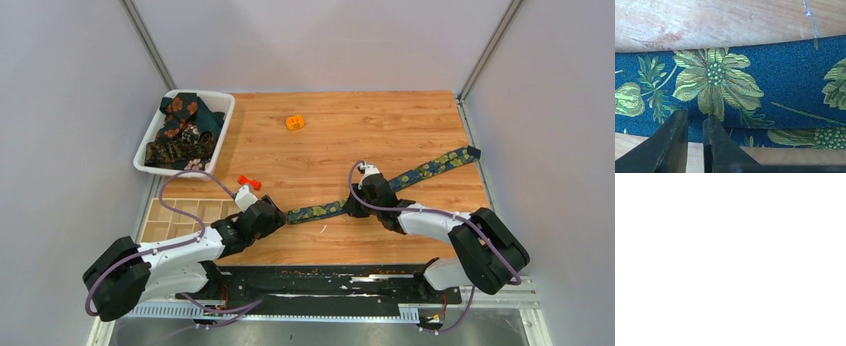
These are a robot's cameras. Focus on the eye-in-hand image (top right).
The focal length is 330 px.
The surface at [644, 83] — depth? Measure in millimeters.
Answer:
152 mm.
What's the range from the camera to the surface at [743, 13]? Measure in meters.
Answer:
0.145 m.
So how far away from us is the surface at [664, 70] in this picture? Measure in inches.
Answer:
5.8 in.
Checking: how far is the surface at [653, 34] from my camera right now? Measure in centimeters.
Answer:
16.2 cm.
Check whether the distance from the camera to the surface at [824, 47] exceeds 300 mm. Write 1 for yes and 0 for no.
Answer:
0
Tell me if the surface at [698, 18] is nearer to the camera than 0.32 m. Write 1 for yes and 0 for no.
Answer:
1
